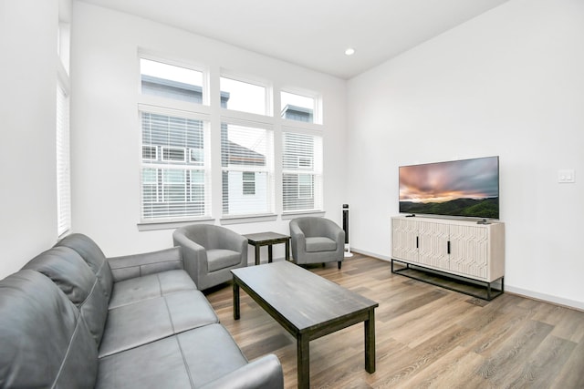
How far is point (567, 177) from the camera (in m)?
2.69
